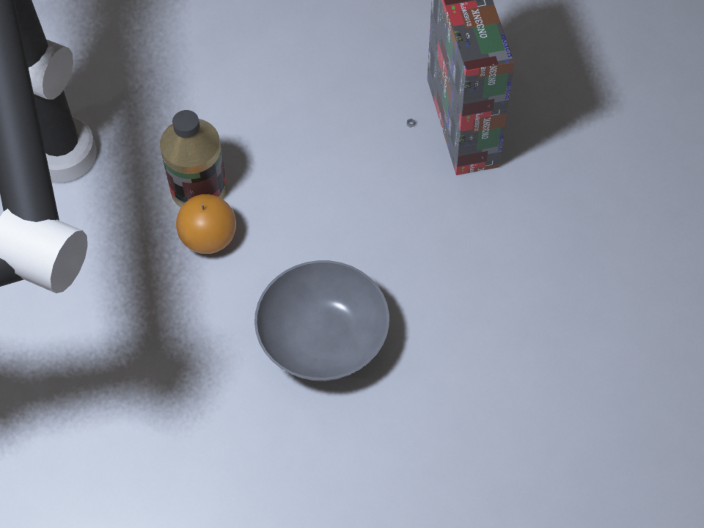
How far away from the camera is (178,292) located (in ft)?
5.343

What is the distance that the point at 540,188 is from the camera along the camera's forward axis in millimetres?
1694

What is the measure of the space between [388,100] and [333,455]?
1.592 ft

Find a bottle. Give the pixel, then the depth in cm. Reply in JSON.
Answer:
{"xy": [193, 158], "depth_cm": 159.5}

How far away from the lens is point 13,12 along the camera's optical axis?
1308mm

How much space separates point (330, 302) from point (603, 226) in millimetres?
343

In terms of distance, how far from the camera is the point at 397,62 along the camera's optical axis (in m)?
1.792

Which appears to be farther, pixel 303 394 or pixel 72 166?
pixel 72 166

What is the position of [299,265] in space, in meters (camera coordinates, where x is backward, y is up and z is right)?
(-1.593, -0.002, -0.060)

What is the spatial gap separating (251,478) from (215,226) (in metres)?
0.296

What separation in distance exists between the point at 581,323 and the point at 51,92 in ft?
2.158

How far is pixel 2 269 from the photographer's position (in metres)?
1.264

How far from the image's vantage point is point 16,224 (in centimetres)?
125.8

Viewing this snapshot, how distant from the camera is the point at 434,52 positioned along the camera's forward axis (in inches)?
66.52

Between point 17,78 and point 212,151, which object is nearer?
point 17,78

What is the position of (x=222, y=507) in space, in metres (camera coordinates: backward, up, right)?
(-1.496, -0.263, -0.140)

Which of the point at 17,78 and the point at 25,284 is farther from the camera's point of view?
the point at 25,284

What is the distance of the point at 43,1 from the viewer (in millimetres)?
1850
